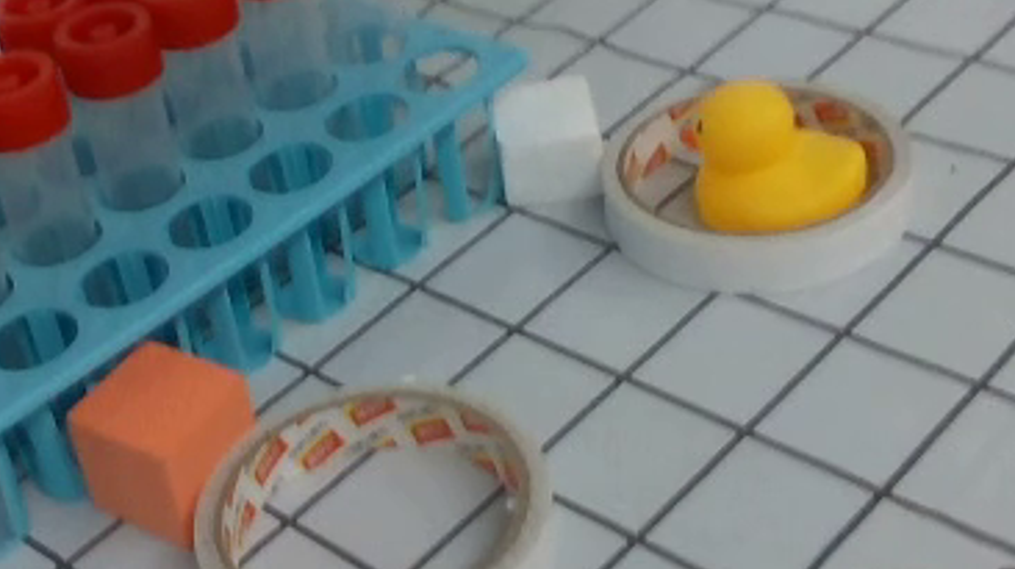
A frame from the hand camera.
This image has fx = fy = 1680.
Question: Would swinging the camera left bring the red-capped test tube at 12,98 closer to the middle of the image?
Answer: Yes.

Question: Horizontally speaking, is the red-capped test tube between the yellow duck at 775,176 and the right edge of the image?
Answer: No.

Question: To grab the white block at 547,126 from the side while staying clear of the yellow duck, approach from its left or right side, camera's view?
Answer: Left.

